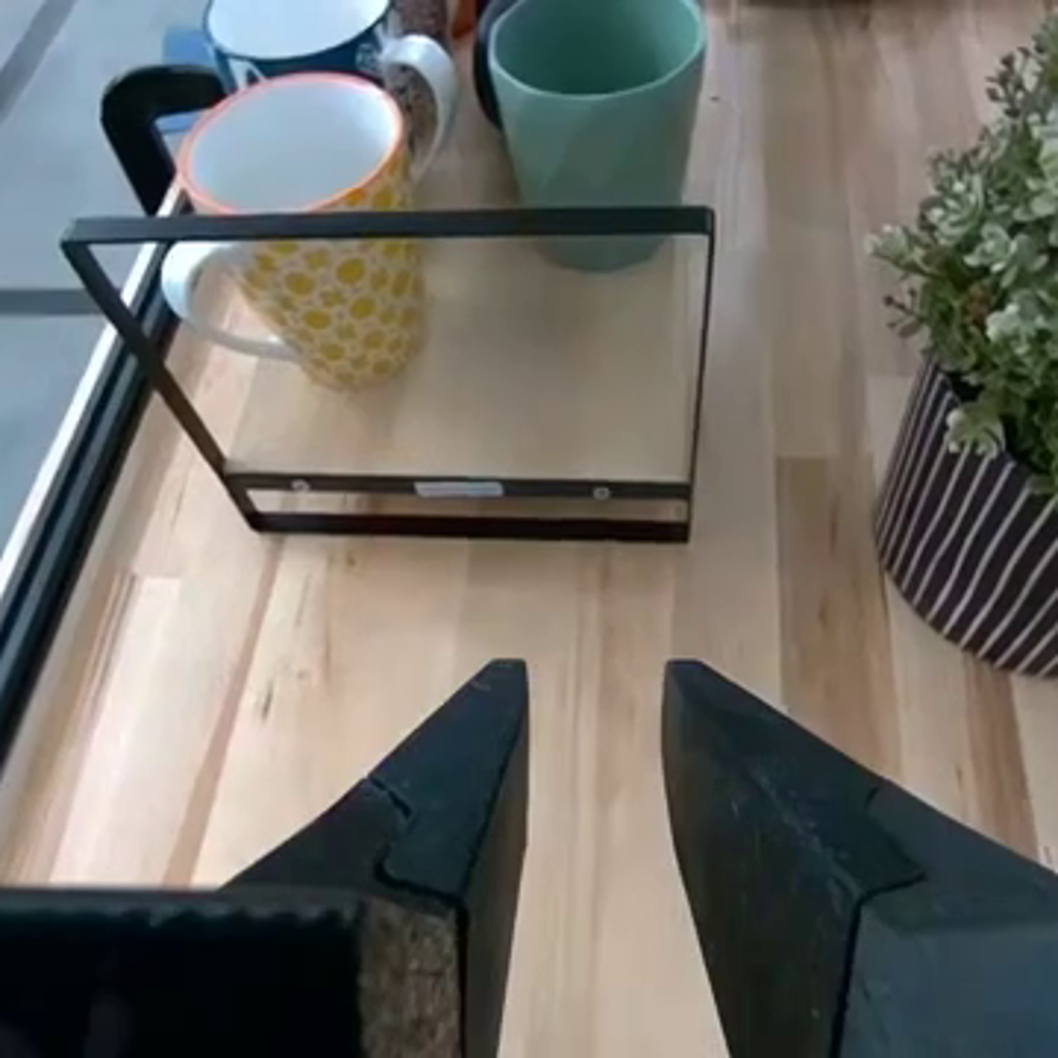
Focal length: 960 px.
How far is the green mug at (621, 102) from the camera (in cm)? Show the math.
True size ≈ 8.1 cm
Edge pixels: (498, 102), (695, 102)
Apparent size = 695 - 498 = 197 px
Distance from the camera = focal length * true size / apparent size = 960 * 8.1 / 197 = 39.5 cm
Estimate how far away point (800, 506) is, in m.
0.426
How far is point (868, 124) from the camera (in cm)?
55.8
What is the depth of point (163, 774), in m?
0.392
